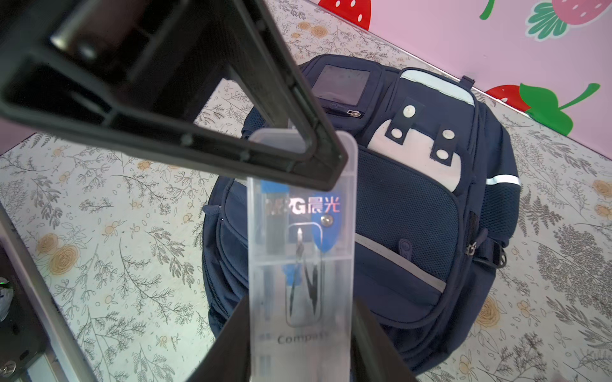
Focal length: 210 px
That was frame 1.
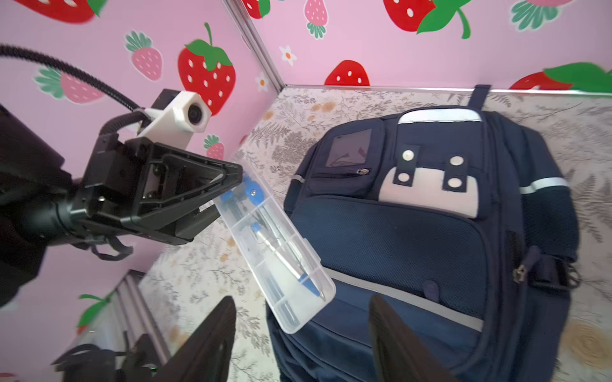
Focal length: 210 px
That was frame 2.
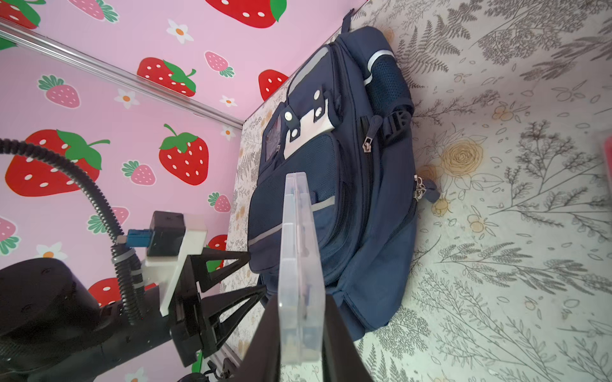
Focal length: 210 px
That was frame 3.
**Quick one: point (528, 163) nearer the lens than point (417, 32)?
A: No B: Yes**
B

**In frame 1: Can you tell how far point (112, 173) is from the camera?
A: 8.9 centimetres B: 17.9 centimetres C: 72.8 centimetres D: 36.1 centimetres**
D

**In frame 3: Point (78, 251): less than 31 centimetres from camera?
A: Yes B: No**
B

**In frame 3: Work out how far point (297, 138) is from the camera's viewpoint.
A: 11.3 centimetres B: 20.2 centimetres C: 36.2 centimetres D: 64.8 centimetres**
C

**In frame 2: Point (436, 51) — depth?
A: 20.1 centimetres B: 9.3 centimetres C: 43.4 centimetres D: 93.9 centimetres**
C

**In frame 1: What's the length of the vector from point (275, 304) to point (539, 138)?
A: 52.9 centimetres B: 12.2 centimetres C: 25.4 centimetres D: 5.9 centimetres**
A

